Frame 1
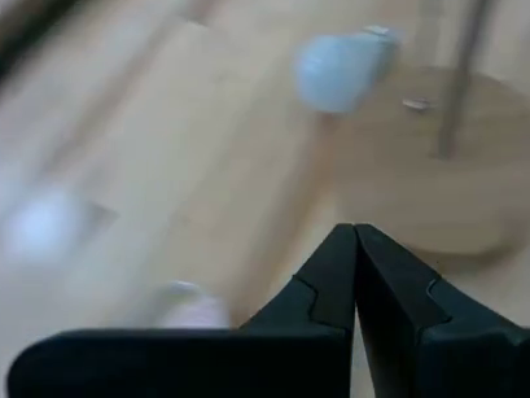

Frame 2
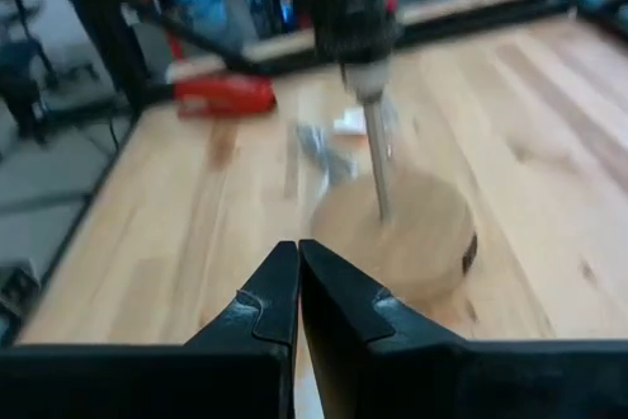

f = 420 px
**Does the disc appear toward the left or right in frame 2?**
Right.

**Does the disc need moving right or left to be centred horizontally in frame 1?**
Left.

